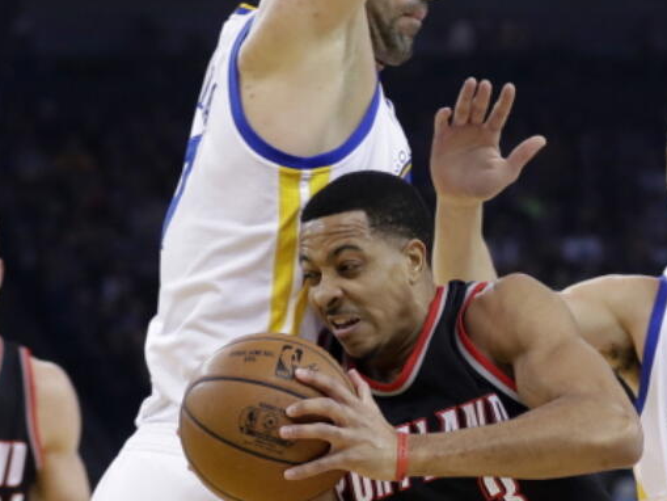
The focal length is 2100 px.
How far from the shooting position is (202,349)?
3.83 meters

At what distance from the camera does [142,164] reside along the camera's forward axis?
22.9 metres

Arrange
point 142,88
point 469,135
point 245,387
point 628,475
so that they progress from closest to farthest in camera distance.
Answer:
point 245,387 < point 469,135 < point 628,475 < point 142,88

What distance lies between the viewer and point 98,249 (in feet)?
70.0

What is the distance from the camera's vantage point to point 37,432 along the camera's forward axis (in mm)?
6154

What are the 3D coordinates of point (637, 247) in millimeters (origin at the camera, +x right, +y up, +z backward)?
(3195, 35, -22060)

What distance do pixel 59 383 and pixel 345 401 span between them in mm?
2793

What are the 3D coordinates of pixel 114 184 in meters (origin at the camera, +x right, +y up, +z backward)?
(-2.34, 0.71, -22.57)

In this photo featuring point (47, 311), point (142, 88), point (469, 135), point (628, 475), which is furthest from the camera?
point (142, 88)

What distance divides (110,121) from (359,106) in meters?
20.6

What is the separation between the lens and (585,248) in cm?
2235

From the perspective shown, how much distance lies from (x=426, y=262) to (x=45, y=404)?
2.52 meters

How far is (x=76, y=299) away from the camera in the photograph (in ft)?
67.9

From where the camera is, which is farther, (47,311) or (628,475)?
(47,311)

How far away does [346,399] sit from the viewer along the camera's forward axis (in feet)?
11.7

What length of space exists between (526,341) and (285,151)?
0.56 m

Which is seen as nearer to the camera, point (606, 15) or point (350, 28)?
point (350, 28)

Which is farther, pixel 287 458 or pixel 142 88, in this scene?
pixel 142 88

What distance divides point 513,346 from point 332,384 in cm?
45

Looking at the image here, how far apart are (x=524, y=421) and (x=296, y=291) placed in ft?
1.67

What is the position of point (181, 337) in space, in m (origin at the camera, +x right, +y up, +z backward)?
(-0.28, -0.16, -3.86)

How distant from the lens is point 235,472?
3.55 m

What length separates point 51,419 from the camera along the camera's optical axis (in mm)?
6193
